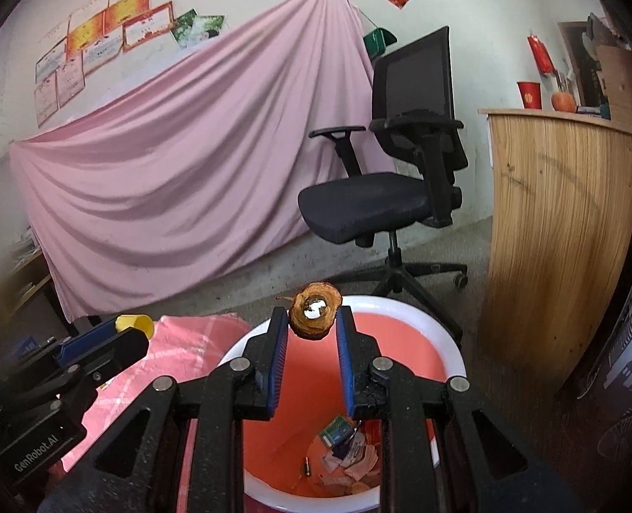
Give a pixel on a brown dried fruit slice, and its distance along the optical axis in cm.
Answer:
[315,316], 11.6 cm

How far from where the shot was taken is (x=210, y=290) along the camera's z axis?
1186 mm

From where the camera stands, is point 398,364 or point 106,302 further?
point 106,302

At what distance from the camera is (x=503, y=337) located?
59.3 centimetres

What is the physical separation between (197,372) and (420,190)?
0.644 m

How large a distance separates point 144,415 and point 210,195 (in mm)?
1025

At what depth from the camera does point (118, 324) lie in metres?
0.118

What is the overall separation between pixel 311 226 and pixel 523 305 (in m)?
0.621

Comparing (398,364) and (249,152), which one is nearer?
(398,364)

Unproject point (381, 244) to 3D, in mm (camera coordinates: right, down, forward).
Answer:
(341, -61, 1305)

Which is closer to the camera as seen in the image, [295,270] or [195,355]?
[195,355]

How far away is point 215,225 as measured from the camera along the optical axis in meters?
0.995

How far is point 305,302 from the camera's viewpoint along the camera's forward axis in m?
0.121

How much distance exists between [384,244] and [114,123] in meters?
1.442

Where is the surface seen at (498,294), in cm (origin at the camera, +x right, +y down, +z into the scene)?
(52.2, 11.0, 58.6)

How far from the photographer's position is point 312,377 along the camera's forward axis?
0.361 meters

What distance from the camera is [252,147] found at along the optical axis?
93.8 centimetres

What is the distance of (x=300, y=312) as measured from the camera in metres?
0.115
